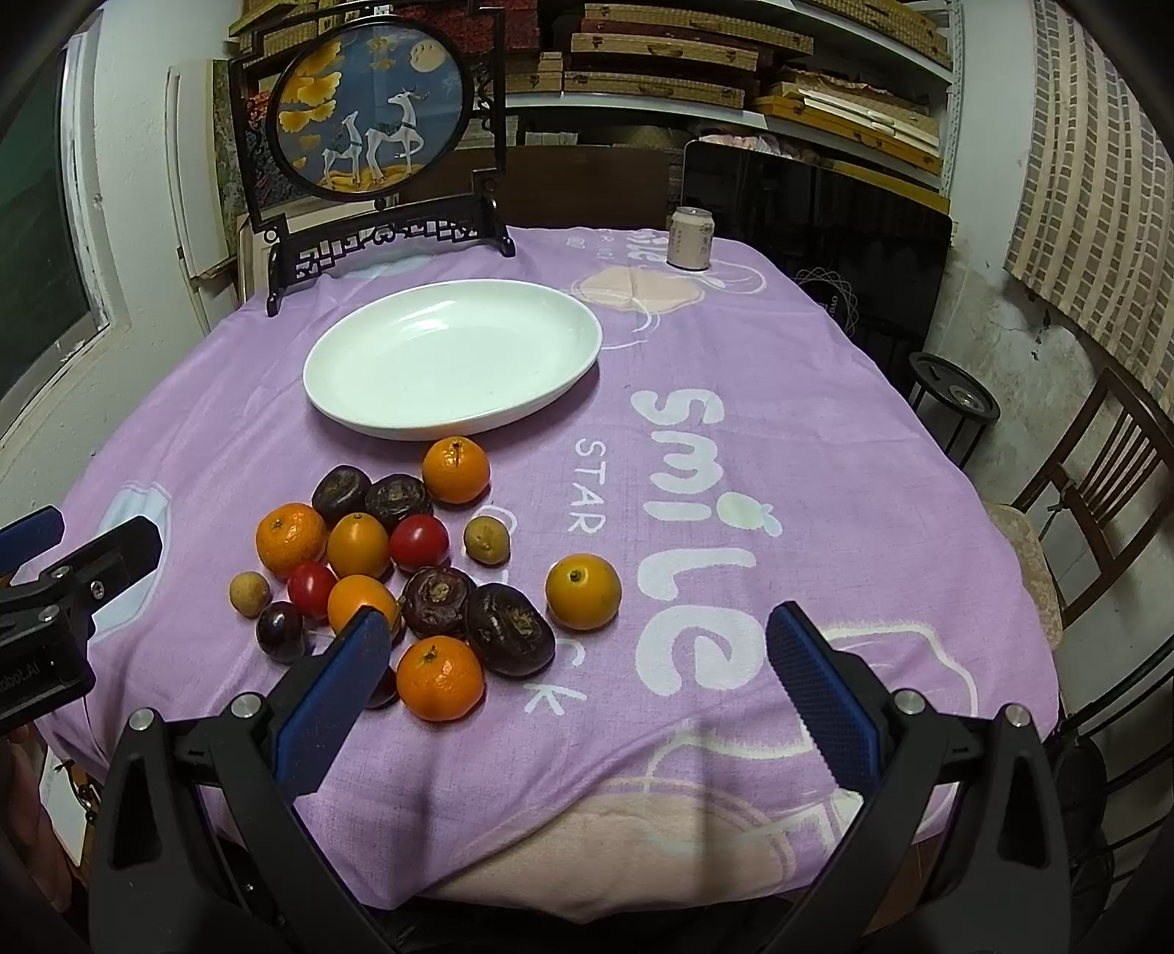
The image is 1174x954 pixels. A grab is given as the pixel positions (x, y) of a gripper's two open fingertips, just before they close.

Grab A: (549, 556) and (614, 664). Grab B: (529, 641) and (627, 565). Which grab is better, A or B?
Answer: A

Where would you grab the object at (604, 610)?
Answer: [[539, 578], [631, 631]]

